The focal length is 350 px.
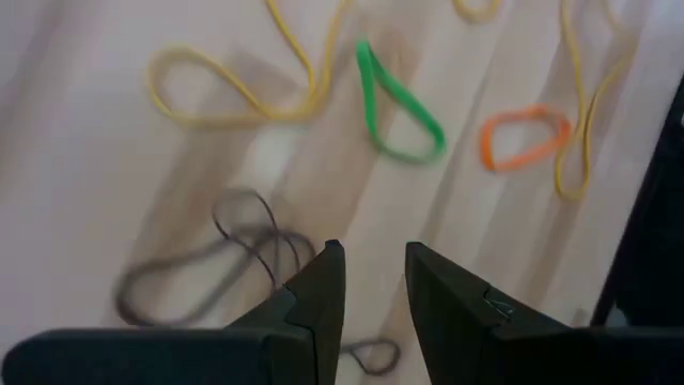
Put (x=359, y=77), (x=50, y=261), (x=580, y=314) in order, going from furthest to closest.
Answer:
(x=580, y=314)
(x=359, y=77)
(x=50, y=261)

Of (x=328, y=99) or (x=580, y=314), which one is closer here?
(x=328, y=99)

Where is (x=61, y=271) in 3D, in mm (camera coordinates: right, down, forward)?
(-109, 29, 132)

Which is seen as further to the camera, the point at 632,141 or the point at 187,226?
the point at 632,141

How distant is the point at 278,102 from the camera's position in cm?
15.7

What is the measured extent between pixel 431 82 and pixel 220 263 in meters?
0.142

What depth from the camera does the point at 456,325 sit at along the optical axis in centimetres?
6.8

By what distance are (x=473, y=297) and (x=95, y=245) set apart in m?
0.141

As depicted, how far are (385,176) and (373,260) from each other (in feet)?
0.148

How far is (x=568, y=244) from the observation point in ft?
0.821

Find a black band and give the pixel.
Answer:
(214, 257)

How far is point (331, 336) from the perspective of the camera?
2.95 inches

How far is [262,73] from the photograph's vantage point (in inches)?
6.02

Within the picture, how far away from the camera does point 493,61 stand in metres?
0.204

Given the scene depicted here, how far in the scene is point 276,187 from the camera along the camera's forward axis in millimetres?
161

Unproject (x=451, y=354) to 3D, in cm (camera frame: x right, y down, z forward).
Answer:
(2.2, 3.3, 7.1)

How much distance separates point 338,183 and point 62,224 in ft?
0.374

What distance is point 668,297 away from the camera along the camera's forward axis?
0.977ft
